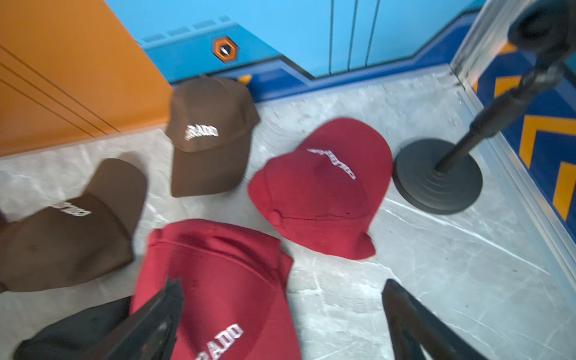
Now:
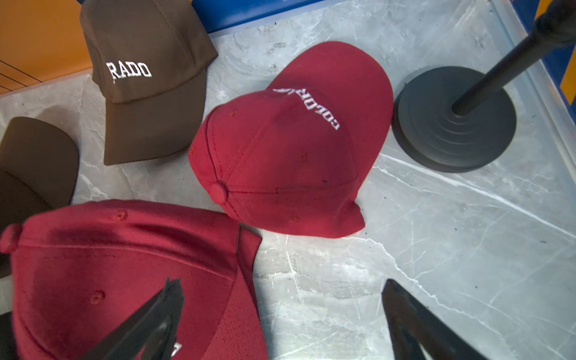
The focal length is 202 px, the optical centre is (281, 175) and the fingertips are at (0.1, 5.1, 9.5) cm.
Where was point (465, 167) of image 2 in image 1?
[449, 211]
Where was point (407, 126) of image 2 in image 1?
[404, 179]
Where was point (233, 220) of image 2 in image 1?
[278, 242]
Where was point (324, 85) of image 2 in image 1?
[343, 147]
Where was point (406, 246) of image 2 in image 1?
[409, 270]
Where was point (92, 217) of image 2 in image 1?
[197, 228]
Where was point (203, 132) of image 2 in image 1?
[262, 176]
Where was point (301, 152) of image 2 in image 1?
[331, 193]
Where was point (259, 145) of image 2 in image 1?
[305, 187]
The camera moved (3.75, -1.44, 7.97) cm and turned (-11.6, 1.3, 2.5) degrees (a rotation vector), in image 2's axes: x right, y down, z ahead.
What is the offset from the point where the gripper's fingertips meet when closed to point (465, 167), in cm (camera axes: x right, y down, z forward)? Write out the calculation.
In image 1: (449, 211)
Lens distortion: small
Corrected for the turn = (449, 211) rotated by (11.6, -1.3, -2.5) degrees = (440, 162)
Disparity in x = 440 - 465 = -25 px
Pixels from centre = 440 - 281 = 159 px
Depth = (focal length · move right - pixels from centre · move ahead) / disparity = (202 · 3.75 - 159 · 7.97) / (-25) = (757.5 - 1267.23) / (-25) = -509.73 / (-25) = 20.4 cm
Right of the camera = (x - centre x) · depth / focal length = (465 - 281) · 20.4 / 202 = 18.6 cm
Down from the camera = (y - centre y) · depth / focal length = (167 - 175) · 20.4 / 202 = -0.8 cm
From the fingertips = (right, down, depth) - fingertips = (18.6, -0.8, 20.4) - (0.1, 5.1, 9.5) = (18.5, -5.9, 10.9) cm
Would closing now pinch that exact spot? no
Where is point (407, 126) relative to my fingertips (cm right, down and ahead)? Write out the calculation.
In image 1: (404, 179)
Lens distortion: small
Corrected for the turn = (404, 179) rotated by (11.6, -1.3, -2.5) degrees = (399, 133)
Disparity in x = 399 - 407 = -8 px, too small to triangulate
Depth ≈ 22.2 cm
Right of the camera ≈ 13.9 cm
Down from the camera ≈ -5.0 cm
From the fingertips = (right, down, depth) - fingertips = (13.9, -5.0, 22.2) - (0.1, 5.1, 9.5) = (13.8, -10.1, 12.7) cm
Would closing now pinch that exact spot? no
